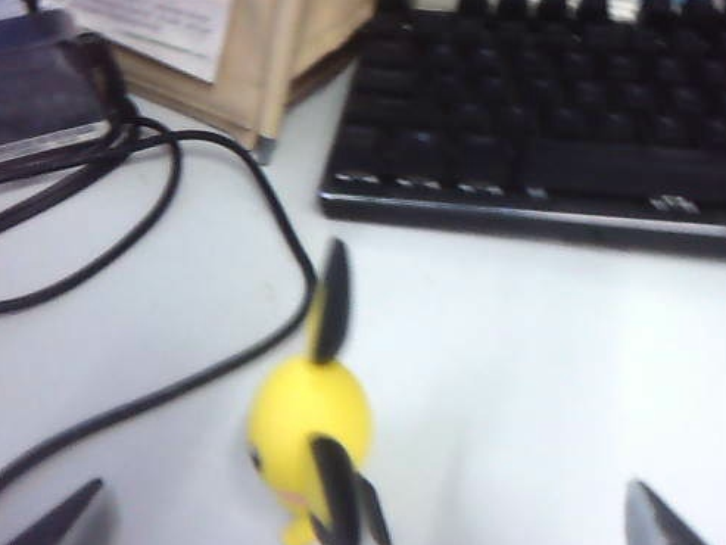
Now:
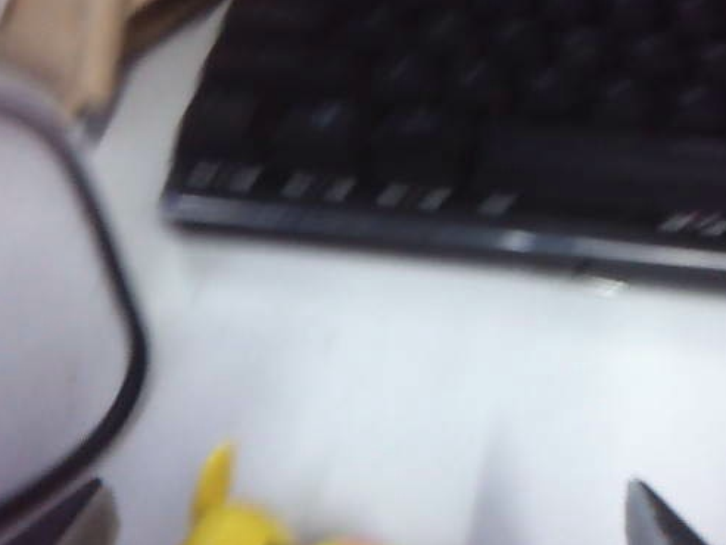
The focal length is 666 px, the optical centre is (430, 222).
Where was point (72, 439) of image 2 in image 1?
[272, 330]
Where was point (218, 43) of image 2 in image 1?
[350, 95]
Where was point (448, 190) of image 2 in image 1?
[503, 183]
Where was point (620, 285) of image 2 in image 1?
[621, 246]
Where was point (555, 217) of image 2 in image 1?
[575, 200]
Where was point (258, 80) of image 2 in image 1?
[378, 117]
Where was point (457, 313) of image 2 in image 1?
[510, 266]
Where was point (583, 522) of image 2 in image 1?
[597, 383]
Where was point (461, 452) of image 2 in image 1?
[516, 344]
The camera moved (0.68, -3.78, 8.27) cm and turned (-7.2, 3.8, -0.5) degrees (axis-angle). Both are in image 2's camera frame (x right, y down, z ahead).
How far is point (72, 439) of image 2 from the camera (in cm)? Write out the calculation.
In image 1: (272, 330)
Lens distortion: small
Without the rotation = (272, 330) rotated by (7.2, -3.8, 0.5) degrees = (226, 245)
Shift in y = 245 - 439 = -194 px
Pixels from centre = 245 - 222 = 23 px
Depth = (focal length × move down - pixels from centre × move ahead) / shift = (666 × (-3.78) - 23 × 8.27) / (-194) = (-2517.48 - 190.21) / (-194) = -2707.69 / (-194) = 14.0 cm
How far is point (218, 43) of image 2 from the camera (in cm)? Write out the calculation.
In image 1: (350, 95)
Lens distortion: small
Without the rotation = (350, 95) rotated by (7.2, -3.8, 0.5) degrees = (303, 3)
Shift in x = 303 - 218 = 85 px
Pixels from centre = 303 - 430 = -127 px
Depth = (focal length × move right - pixels from centre × move ahead) / shift = (666 × 0.68 - (-127) × 8.27) / 85 = (452.88 - (-1050.29)) / 85 = 1503.17 / 85 = 17.7 cm
